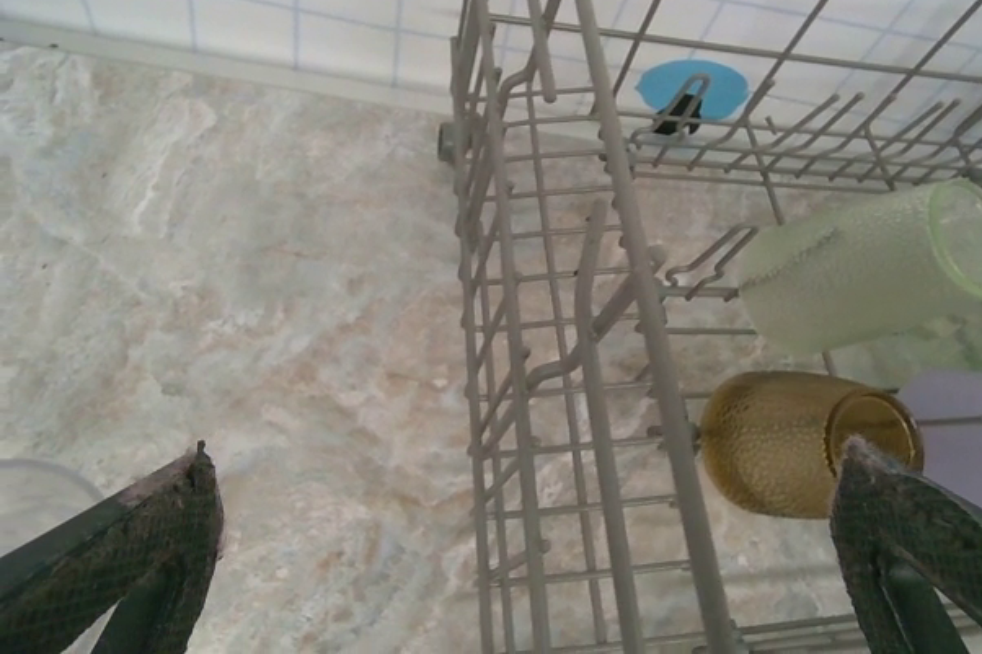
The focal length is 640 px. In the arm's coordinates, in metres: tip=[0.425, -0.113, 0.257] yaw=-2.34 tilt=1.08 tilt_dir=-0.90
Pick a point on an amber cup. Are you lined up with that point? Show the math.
Amber cup: at (783, 442)
Spot straight below the gripper: (404, 621)
Error right in the picture ≈ 0.150 m
Error up in the picture ≈ 0.062 m
Picture right, in the arm's axes = (cos(yaw), sin(yaw)) = (cos(-2.34), sin(-2.34)) = (-0.696, -0.718)
Picture up, in the arm's axes = (-sin(yaw), cos(yaw)) = (0.718, -0.696)
Move = error right * picture right + error up * picture up = 0.150 * (-0.696, -0.718) + 0.062 * (0.718, -0.696) = (-0.060, -0.151) m
Target = tip + move = (0.425, -0.113) + (-0.060, -0.151) = (0.365, -0.264) m
Length of the move = sqrt((-0.060)^2 + (-0.151)^2) = 0.162 m
Lined up (within 0.02 m)? 0.162 >= 0.02, so no
